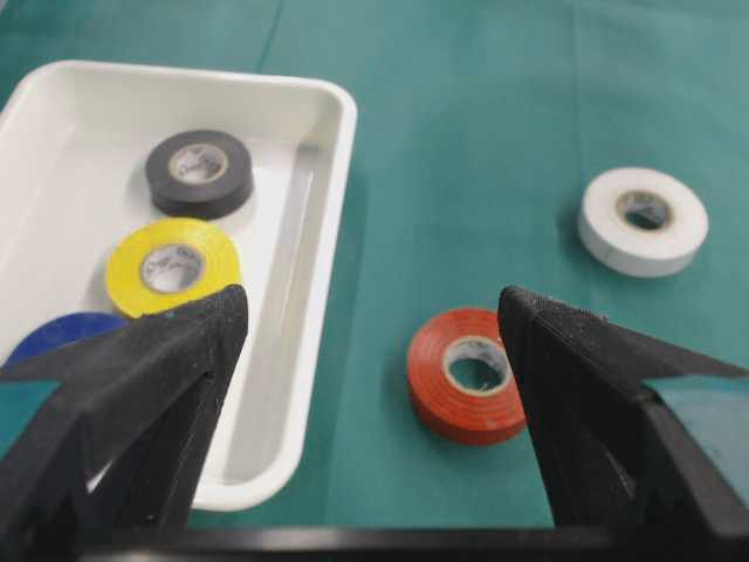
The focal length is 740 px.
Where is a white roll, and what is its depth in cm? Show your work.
Location: (640, 219)
Edges: (581, 202), (701, 242)
Span in pixels = sqrt((701 - 581)^2 + (242 - 202)^2) = 126 px
Real span ≈ 7.4 cm
Distance from the camera = focal length * real span / span in pixels = 740 * 7.4 / 126 = 43.5 cm
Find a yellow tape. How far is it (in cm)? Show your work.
Location: (172, 262)
Edges: (107, 283), (231, 242)
Span in pixels = sqrt((231 - 107)^2 + (283 - 242)^2) = 131 px
Real span ≈ 7.3 cm
Distance from the camera = focal length * real span / span in pixels = 740 * 7.3 / 131 = 41.2 cm
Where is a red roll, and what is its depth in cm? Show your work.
Location: (469, 416)
Edges: (442, 314), (478, 444)
Span in pixels = sqrt((478 - 442)^2 + (444 - 314)^2) = 135 px
Real span ≈ 7.3 cm
Distance from the camera = focal length * real span / span in pixels = 740 * 7.3 / 135 = 40.0 cm
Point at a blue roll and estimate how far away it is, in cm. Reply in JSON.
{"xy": [76, 327], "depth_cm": 39.7}
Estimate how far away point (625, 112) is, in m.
0.55
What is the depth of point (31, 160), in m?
0.48
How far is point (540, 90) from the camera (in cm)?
55.9
